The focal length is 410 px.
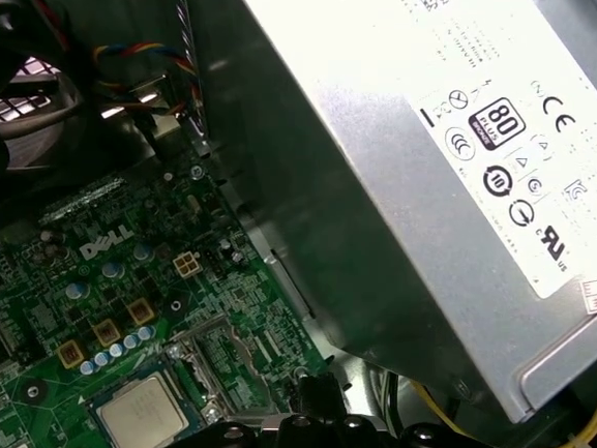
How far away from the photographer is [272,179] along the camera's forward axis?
14.5 centimetres

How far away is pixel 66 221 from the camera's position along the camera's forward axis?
0.678 feet

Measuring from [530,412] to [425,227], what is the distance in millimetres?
41

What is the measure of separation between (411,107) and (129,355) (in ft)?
0.58

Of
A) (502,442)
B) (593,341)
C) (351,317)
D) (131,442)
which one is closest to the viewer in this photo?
(593,341)

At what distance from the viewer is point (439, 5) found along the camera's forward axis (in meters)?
0.09

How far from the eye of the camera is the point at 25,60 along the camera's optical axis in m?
0.11

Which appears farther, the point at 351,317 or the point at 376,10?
the point at 351,317

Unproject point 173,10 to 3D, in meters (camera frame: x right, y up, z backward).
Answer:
(-0.042, 0.072, -0.138)

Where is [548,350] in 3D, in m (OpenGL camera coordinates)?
(0.050, -0.025, -0.081)

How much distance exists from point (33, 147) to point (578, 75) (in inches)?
6.73

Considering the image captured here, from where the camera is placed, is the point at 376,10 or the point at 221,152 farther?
the point at 221,152

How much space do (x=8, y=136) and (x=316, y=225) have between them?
0.328 ft

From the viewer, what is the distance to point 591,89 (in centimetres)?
9.5

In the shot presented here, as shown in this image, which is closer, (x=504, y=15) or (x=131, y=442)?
(x=504, y=15)

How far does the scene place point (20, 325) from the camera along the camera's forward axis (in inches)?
7.63

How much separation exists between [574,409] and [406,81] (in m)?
0.24

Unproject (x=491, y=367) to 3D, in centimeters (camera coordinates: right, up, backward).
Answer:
(3.8, -2.8, -7.9)

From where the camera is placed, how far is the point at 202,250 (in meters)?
0.21

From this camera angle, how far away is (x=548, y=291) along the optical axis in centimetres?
8.3

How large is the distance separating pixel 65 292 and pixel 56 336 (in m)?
0.02

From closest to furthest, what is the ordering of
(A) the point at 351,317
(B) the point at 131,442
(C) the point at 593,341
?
(C) the point at 593,341, (A) the point at 351,317, (B) the point at 131,442

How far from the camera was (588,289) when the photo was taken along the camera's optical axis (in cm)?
8.5
